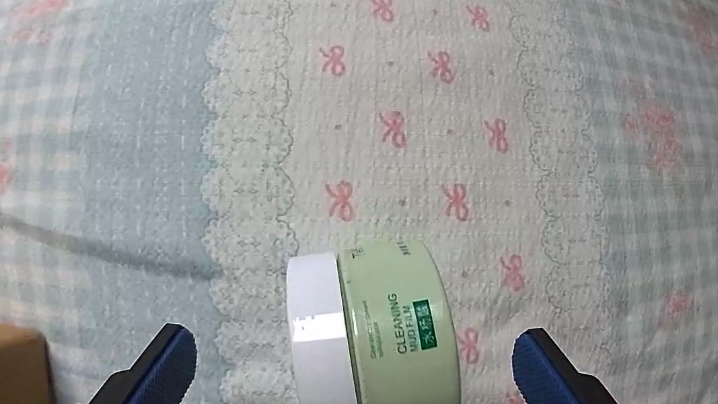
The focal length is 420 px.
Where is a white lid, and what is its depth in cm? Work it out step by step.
Position in the image: (316, 332)
Endpoints: (292, 359), (349, 351)
Size in pixels = sqrt((349 - 292)**2 + (359 - 351)**2) = 58 px
Actual size ~ 1.5 cm
Depth = focal length * actual size / size in pixels = 420 * 1.5 / 58 = 10.9 cm
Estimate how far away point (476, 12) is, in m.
0.181
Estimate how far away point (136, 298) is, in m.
0.153
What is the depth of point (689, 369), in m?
0.167
